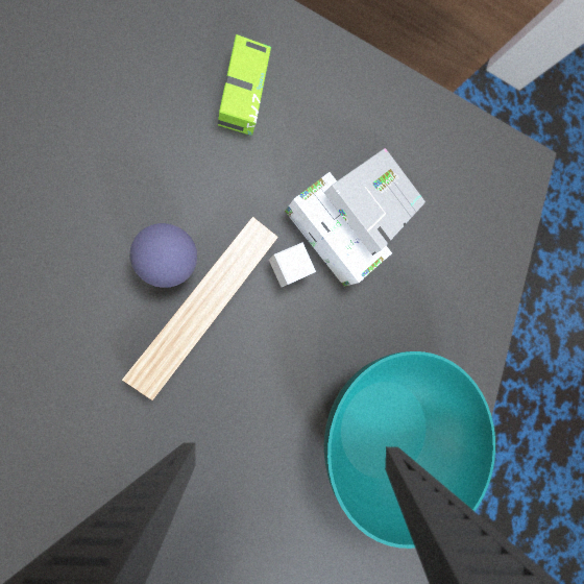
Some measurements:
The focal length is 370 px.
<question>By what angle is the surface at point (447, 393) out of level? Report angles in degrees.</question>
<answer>57</answer>
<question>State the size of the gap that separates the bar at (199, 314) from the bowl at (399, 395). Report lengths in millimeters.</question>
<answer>100</answer>
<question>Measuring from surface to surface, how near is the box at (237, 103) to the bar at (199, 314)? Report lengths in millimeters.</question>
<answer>71</answer>
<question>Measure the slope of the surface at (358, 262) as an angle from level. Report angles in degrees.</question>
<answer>0</answer>
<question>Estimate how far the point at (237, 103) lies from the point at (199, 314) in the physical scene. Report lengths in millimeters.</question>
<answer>157</answer>
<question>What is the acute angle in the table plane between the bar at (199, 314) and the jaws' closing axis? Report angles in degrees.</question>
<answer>55</answer>
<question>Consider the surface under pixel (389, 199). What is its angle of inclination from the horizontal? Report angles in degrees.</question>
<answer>24</answer>
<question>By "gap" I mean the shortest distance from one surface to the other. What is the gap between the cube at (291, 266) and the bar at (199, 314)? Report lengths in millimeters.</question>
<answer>5</answer>
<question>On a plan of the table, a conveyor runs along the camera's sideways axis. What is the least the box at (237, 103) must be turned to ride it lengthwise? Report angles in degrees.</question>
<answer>80</answer>
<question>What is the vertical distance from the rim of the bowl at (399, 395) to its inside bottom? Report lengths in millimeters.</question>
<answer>44</answer>
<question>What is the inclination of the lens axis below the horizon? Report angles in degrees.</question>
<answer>75</answer>
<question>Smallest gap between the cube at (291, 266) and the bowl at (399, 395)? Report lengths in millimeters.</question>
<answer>76</answer>
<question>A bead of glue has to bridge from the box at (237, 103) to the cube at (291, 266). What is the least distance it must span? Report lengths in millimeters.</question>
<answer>96</answer>
